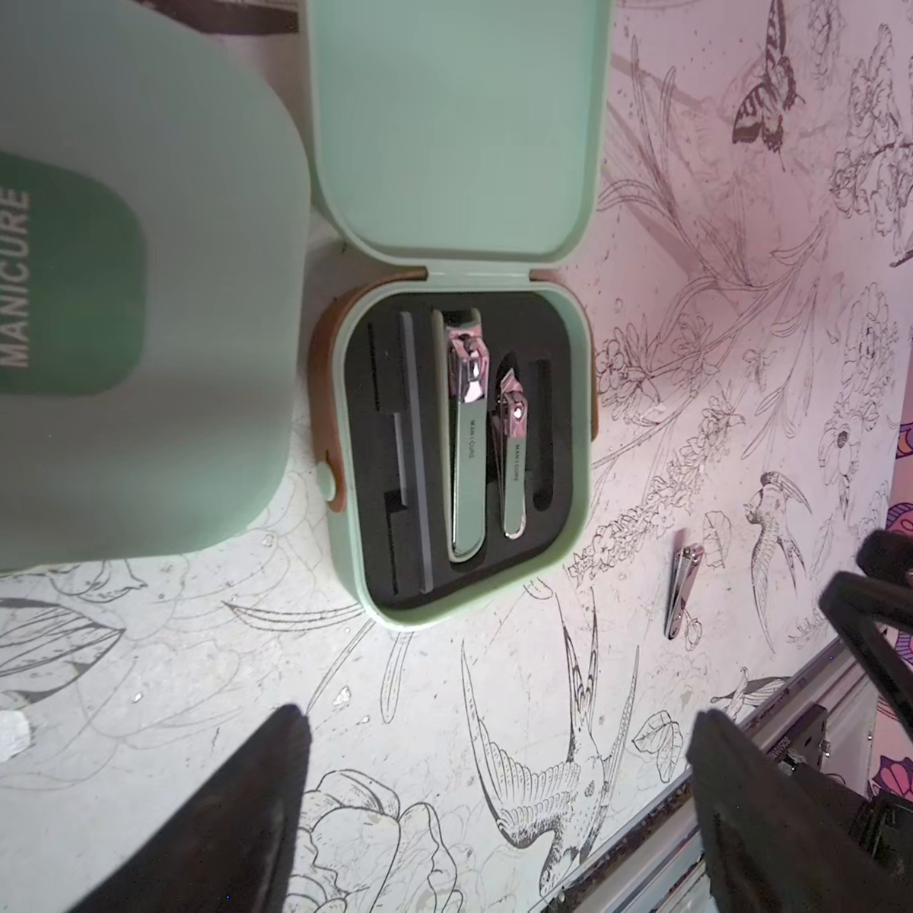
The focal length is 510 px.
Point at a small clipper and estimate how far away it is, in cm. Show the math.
Pixel: (510, 423)
Edges: (509, 538), (512, 370)
Apparent size = √((512 - 509)² + (538 - 370)²) = 168 px
True size ≈ 6.1 cm
Distance = focal length · true size / apparent size = 510 · 6.1 / 168 = 18.5 cm
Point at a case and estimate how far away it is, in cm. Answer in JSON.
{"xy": [455, 90], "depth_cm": 16.0}
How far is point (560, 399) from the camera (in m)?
0.21
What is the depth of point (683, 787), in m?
0.35
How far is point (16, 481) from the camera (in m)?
0.10
